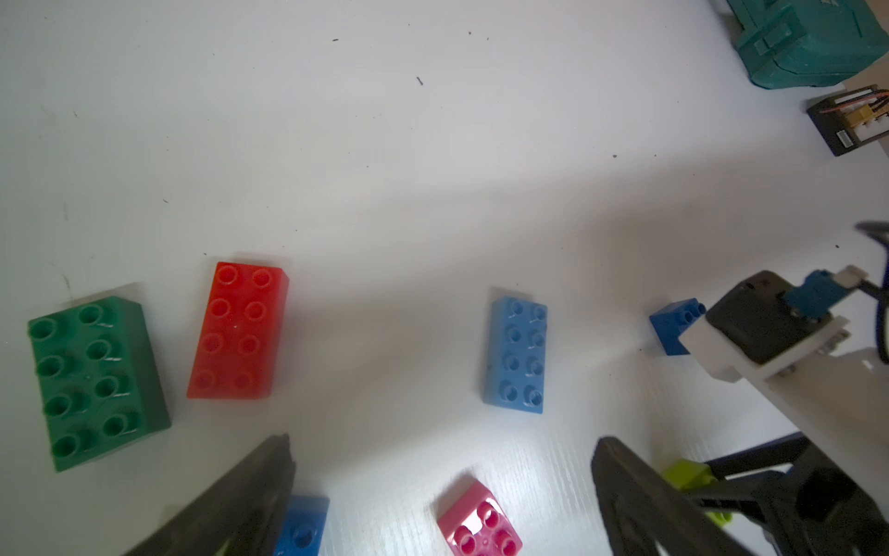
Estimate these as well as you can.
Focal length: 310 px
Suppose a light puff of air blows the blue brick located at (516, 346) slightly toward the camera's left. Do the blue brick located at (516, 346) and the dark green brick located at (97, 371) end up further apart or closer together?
closer together
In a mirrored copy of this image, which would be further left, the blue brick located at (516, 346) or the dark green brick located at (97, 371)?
the blue brick
